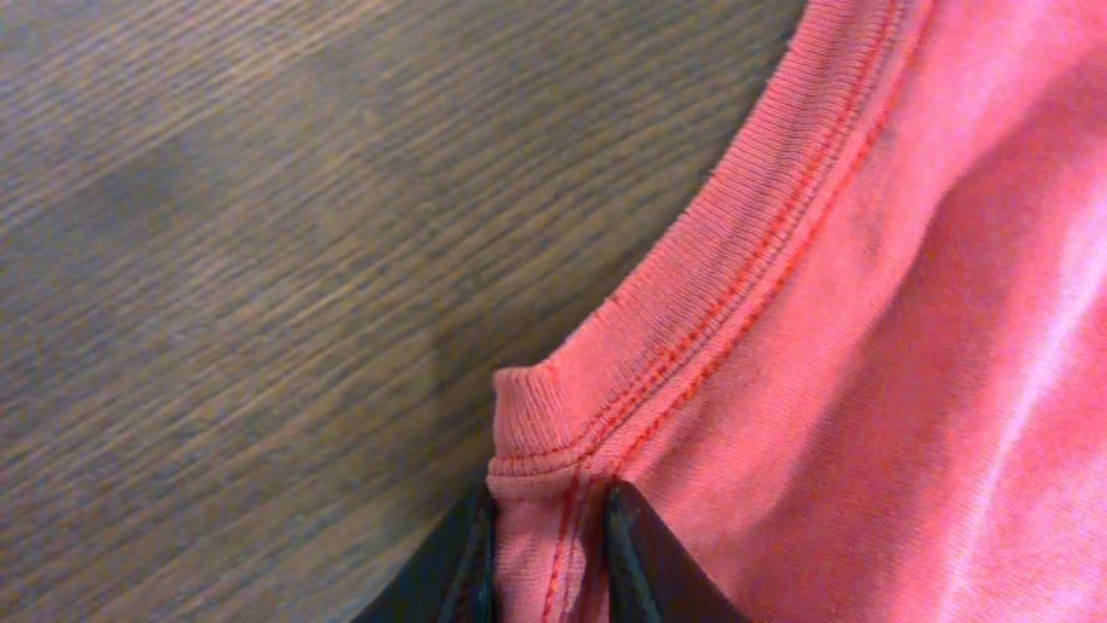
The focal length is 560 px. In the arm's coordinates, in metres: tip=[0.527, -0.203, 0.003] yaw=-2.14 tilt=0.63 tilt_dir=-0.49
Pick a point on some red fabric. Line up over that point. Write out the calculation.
Red fabric: at (832, 374)
Spot straight below the gripper: (548, 511)
Offset right in the picture ≈ 0.051 m
Offset up in the picture ≈ 0.023 m
Picture right, in the arm's axes = (cos(yaw), sin(yaw)) = (cos(-2.14), sin(-2.14)) = (-0.539, -0.842)
Picture up, in the arm's axes = (-sin(yaw), cos(yaw)) = (0.842, -0.539)
Move = offset right × picture right + offset up × picture up = 0.051 × (-0.539, -0.842) + 0.023 × (0.842, -0.539) = (-0.008, -0.055) m
Goal = tip + move = (0.527, -0.203) + (-0.008, -0.055) = (0.519, -0.258) m
Distance to move = √((-0.008)² + (-0.055)²) = 0.056 m
Lined up already (within 0.02 m)? 0.056 ≥ 0.02, so no
